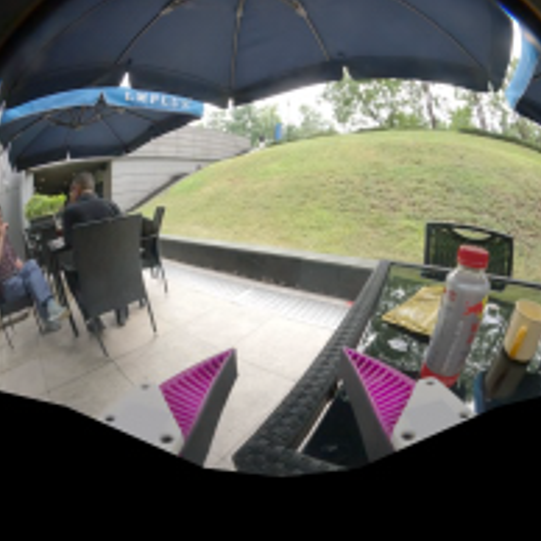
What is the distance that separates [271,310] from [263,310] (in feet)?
0.219

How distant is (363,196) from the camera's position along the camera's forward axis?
3286mm

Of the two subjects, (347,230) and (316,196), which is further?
(316,196)

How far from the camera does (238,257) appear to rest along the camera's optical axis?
102.86 inches

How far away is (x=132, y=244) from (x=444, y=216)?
3341 millimetres

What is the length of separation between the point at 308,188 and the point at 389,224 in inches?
65.21

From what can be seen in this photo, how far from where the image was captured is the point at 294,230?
335.2 cm

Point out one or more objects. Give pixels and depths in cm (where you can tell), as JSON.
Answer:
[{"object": "dark wicker table", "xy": [299, 408], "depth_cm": 23.4}, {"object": "clear plastic bottle", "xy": [458, 316]}]

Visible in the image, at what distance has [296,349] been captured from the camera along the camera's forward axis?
4.646 feet

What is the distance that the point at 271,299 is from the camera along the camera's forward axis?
6.993 ft

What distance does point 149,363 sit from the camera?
1239mm

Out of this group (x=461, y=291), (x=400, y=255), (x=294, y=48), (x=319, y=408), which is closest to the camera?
(x=461, y=291)

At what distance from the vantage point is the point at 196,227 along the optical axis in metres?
4.475

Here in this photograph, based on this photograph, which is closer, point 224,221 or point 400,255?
point 400,255

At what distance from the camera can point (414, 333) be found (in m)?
0.362

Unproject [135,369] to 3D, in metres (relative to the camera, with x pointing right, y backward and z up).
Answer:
(-0.787, -1.167, -0.583)

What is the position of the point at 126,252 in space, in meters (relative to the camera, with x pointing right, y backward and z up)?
(-0.849, -1.257, 0.094)

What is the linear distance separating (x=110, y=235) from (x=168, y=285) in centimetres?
139.6
